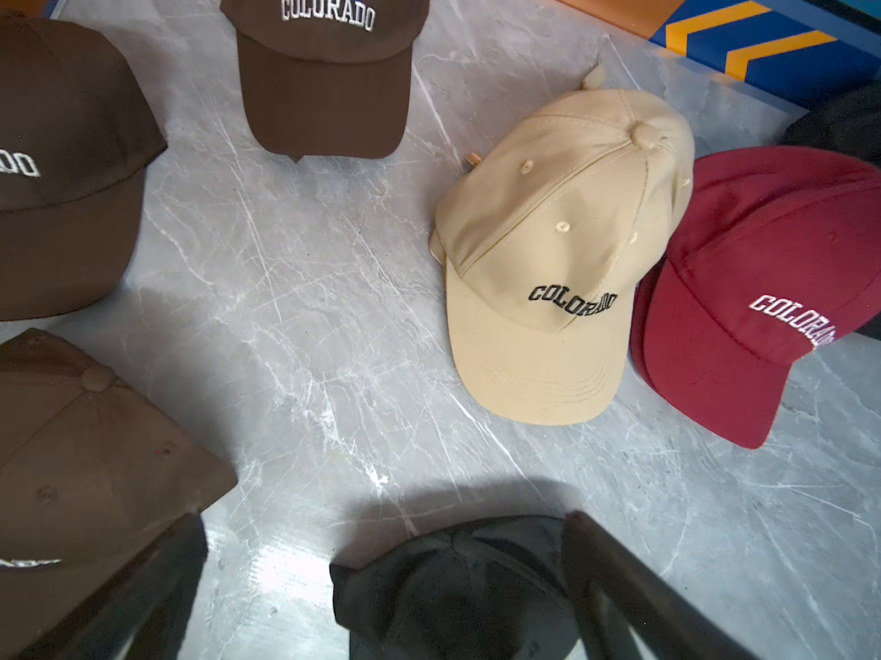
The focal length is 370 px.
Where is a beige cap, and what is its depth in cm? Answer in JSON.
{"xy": [553, 227], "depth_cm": 25.3}
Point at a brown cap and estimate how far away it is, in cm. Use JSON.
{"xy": [69, 471], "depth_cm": 19.9}
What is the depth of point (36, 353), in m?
0.22
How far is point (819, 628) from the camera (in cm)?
35.8
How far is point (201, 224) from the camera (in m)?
0.33
